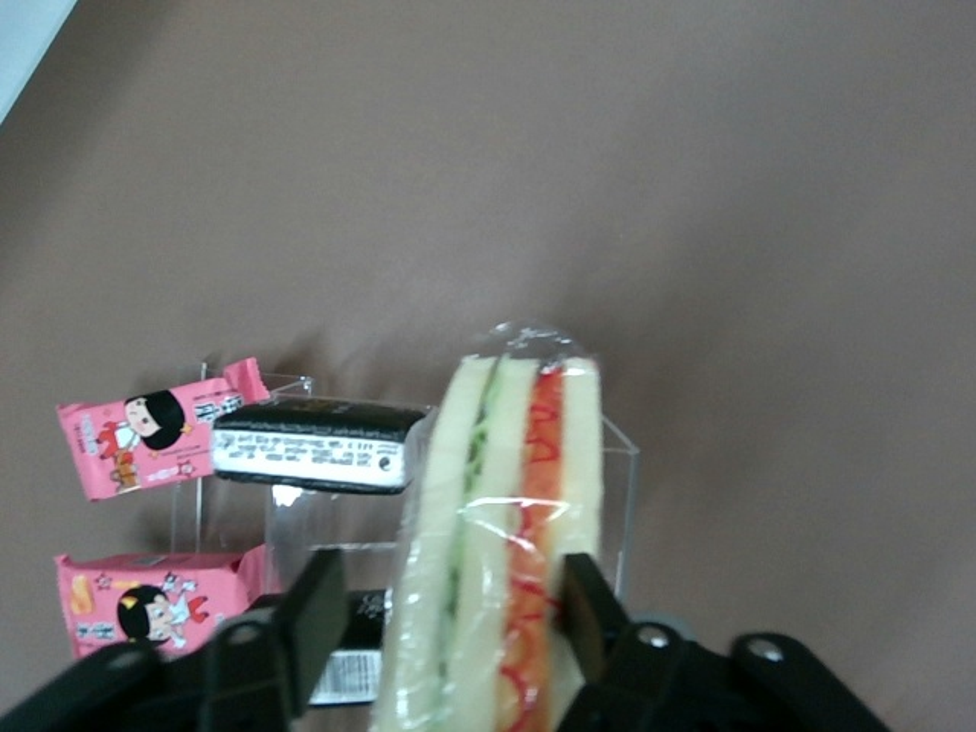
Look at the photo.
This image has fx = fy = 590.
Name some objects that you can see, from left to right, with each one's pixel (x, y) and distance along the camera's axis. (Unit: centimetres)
pink snack package: [153, 439]; 30.4 cm
pink snack package: [174, 603]; 30.9 cm
clear acrylic stand: [208, 514]; 37.4 cm
clear acrylic stand: [299, 522]; 36.6 cm
black snack package: [333, 446]; 22.1 cm
black snack package: [351, 674]; 22.8 cm
plastic wrapped sandwich: [511, 482]; 16.0 cm

